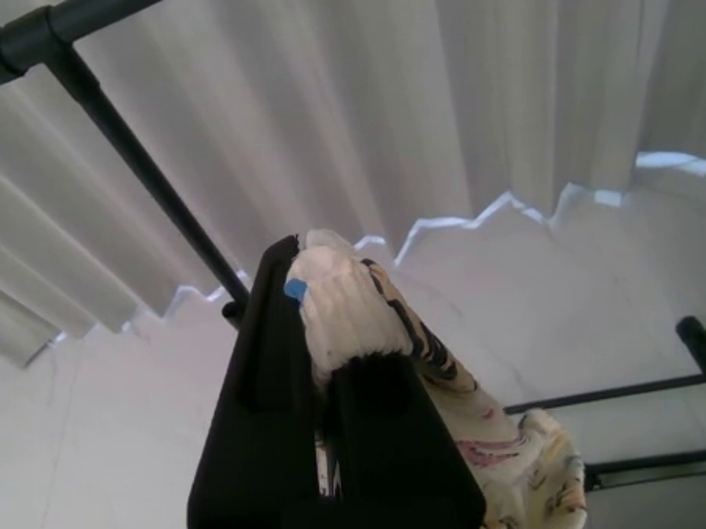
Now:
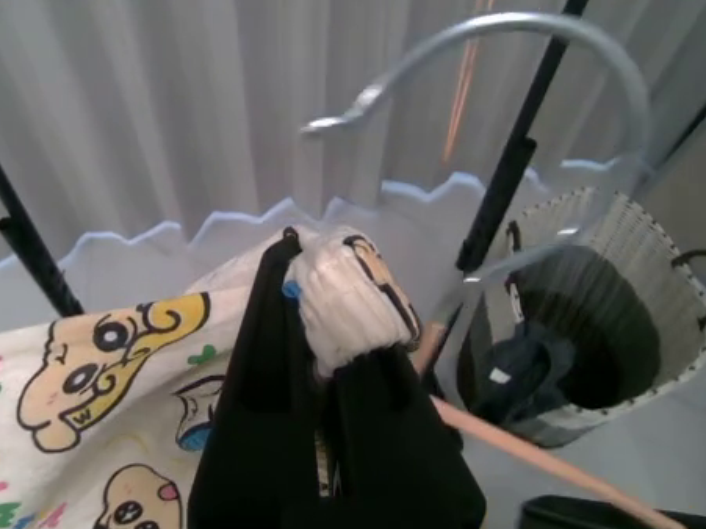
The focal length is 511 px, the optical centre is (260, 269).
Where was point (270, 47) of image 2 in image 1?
[477, 31]
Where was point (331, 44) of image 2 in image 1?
[559, 8]
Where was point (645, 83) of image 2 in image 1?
out of view
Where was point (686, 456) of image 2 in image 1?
out of view
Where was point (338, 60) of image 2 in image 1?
[571, 24]
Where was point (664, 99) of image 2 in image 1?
out of view
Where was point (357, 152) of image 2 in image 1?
[599, 128]
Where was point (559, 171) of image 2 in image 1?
out of view
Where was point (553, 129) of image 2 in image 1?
out of view
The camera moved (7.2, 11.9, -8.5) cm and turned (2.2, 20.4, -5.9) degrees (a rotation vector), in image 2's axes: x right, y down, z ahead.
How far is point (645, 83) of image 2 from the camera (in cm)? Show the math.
Match in image 1: out of view, so can't triangulate
Depth: about 144.0 cm
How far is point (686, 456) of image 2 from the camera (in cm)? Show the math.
Match in image 1: out of view, so can't triangulate
Depth: about 114.8 cm
